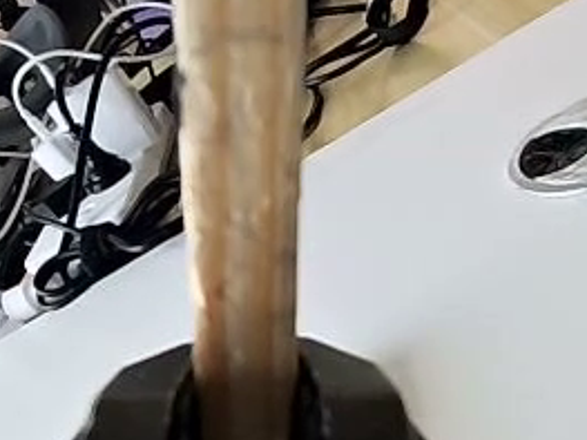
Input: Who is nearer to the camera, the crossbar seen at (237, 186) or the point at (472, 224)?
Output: The crossbar seen at (237, 186).
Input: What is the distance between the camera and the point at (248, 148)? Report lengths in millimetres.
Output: 76mm.
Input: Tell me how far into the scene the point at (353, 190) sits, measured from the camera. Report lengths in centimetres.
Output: 31.9cm.
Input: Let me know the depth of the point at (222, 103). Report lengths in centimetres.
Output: 7.5cm.
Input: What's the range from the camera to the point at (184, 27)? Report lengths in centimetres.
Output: 7.3cm.
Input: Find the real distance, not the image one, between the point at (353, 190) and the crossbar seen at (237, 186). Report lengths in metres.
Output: 0.245m.
